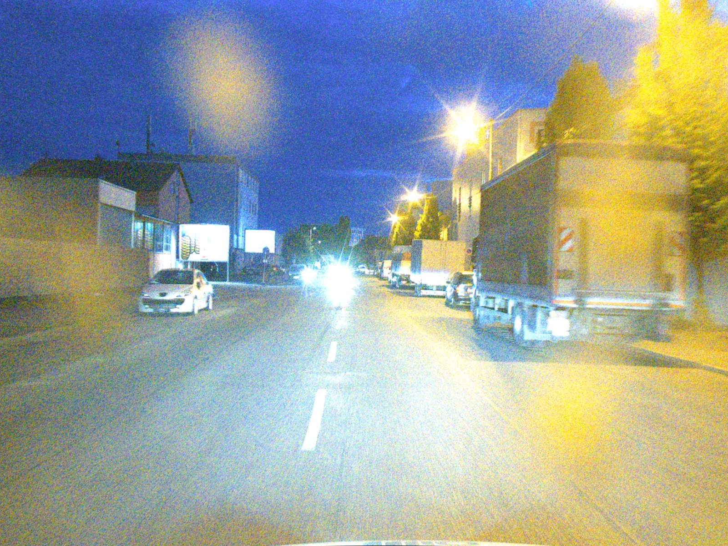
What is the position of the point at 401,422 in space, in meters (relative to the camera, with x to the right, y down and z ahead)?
(0.37, 1.42, 7.28)

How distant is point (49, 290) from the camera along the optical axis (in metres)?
27.7

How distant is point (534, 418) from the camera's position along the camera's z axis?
299 inches

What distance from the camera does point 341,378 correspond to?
10.3 meters

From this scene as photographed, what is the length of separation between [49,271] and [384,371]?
20.6 metres

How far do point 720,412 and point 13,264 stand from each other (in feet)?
75.1

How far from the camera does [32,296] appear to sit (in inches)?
1033

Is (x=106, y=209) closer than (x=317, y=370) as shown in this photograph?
No

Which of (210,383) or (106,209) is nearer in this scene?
(210,383)

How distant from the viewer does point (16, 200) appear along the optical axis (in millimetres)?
41003

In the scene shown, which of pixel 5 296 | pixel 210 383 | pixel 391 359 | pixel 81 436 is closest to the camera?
pixel 81 436

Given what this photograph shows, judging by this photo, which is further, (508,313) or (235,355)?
(508,313)

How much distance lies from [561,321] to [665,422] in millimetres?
6241

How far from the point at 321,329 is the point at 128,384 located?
9.11 m

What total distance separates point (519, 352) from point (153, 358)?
6.69 metres

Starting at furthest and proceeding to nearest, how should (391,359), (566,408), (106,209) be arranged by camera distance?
(106,209) > (391,359) > (566,408)

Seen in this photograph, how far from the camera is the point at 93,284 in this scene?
32.3 metres

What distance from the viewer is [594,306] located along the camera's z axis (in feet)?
44.2

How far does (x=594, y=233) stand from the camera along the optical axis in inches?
528

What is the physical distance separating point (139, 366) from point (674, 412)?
770cm

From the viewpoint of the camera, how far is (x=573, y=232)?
43.8 ft

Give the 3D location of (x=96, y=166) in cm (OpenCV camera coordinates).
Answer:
(-2700, -1026, 7482)

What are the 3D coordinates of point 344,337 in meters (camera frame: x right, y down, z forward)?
(-0.43, 1.35, 16.12)
